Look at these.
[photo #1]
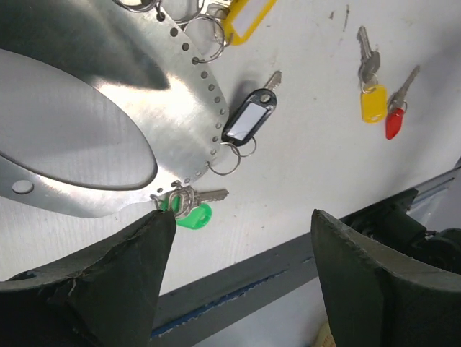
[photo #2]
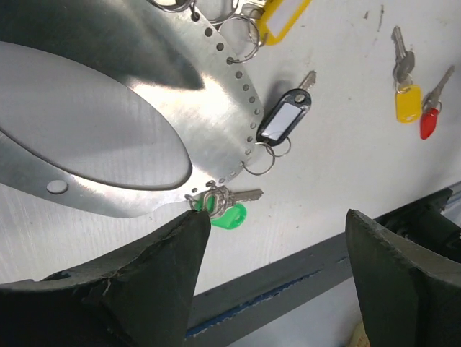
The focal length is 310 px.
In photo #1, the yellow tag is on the right.
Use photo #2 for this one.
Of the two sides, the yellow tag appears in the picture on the right.
